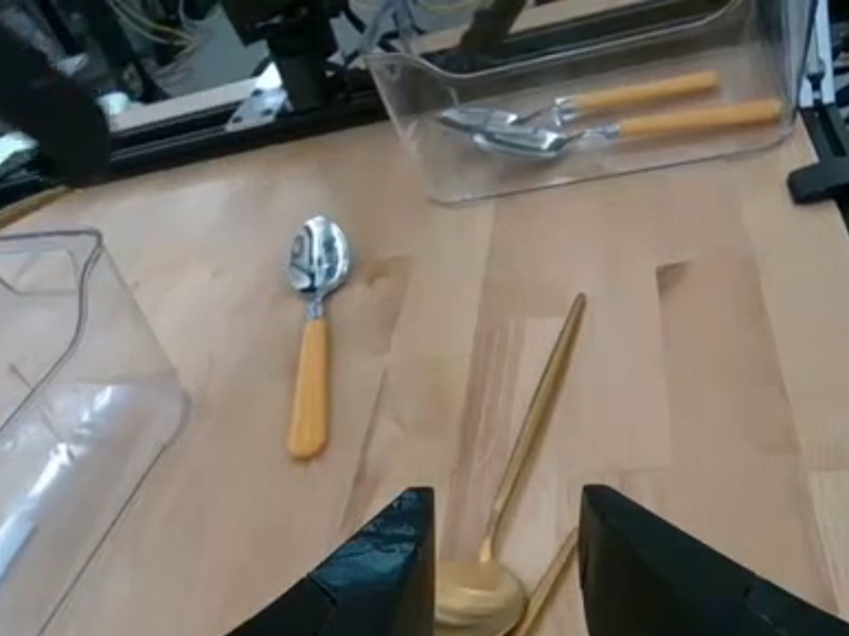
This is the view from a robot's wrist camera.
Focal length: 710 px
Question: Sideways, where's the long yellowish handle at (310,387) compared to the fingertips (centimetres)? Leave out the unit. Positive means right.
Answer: -7.5

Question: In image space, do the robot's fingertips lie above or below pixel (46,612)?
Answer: Above

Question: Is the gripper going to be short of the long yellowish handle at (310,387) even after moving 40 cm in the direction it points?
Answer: Nope

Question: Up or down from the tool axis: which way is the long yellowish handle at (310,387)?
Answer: down

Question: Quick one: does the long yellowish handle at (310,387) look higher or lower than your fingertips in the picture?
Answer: Higher

